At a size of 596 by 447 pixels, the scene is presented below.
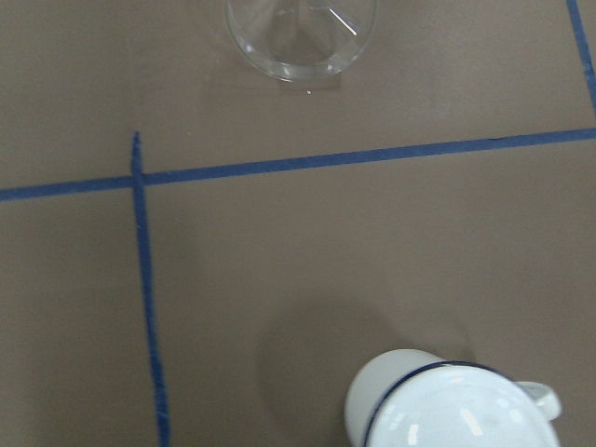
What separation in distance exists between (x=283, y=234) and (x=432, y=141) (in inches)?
5.82

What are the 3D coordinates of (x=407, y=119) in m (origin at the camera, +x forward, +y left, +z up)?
(0.365, -0.092, 0.089)

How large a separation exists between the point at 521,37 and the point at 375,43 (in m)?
0.13

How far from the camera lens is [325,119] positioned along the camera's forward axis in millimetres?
361

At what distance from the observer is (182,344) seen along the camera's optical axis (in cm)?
33.4

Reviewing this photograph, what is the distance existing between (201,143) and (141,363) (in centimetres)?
17.9

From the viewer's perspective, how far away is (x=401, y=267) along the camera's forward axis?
1.146 ft

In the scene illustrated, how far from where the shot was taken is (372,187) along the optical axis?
356 mm

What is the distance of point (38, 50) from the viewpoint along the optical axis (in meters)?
0.35

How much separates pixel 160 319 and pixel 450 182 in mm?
258

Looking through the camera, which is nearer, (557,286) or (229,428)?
(229,428)

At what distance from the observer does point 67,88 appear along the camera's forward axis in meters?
0.35

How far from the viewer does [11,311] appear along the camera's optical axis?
1.086ft

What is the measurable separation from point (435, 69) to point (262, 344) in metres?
0.27

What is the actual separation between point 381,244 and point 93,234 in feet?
0.75

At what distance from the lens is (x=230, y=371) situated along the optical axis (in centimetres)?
33.3

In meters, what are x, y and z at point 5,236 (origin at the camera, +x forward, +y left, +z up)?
(0.336, 0.229, -0.008)

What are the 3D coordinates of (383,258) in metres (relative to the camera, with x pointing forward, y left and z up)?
(0.349, -0.069, -0.027)

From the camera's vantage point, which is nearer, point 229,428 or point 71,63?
point 229,428

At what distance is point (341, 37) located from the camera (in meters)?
0.37
